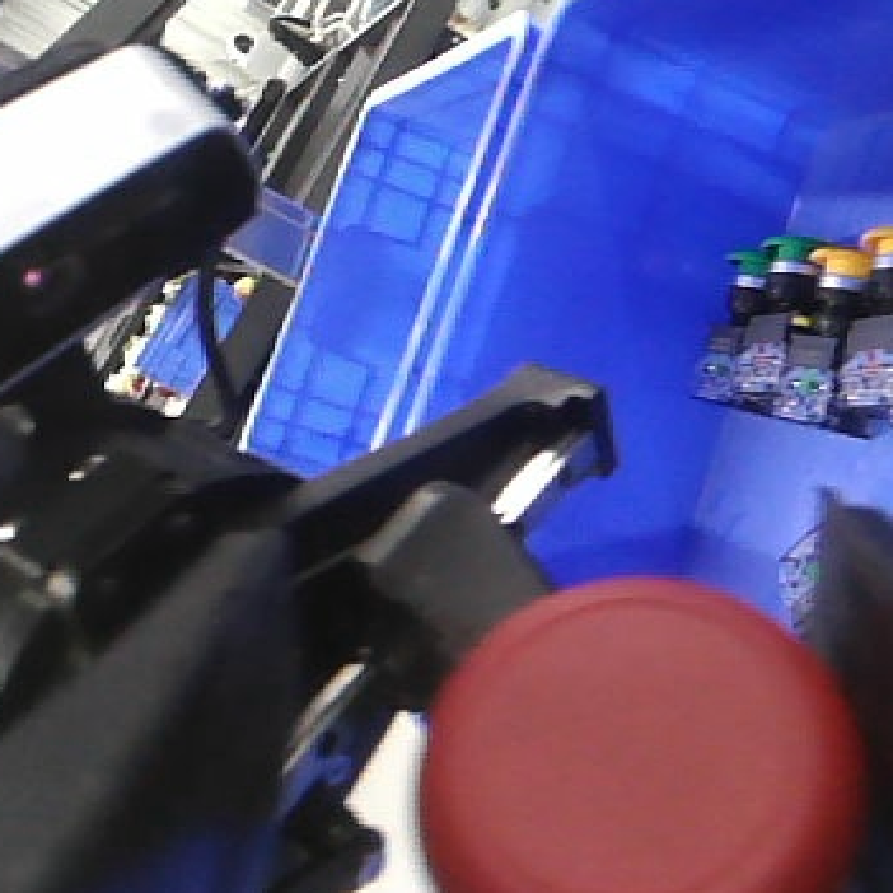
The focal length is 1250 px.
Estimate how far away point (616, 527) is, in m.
0.624
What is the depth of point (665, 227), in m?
0.629
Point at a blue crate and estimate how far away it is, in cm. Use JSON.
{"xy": [337, 387], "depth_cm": 100.3}
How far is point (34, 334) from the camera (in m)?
0.165
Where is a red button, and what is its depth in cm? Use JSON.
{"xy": [642, 749], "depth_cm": 9.9}
